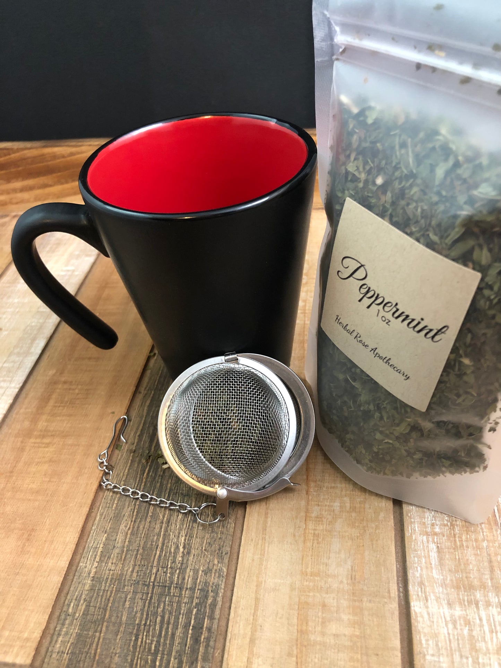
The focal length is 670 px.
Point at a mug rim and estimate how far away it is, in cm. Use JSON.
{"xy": [208, 211], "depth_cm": 20.9}
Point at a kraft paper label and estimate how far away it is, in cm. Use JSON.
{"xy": [392, 304], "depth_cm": 21.0}
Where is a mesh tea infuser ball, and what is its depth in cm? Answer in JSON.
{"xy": [234, 429], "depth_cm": 25.3}
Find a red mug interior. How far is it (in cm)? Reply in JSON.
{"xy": [195, 164], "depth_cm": 27.8}
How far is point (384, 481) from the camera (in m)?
0.241
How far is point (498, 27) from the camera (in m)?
0.176
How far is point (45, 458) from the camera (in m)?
0.264
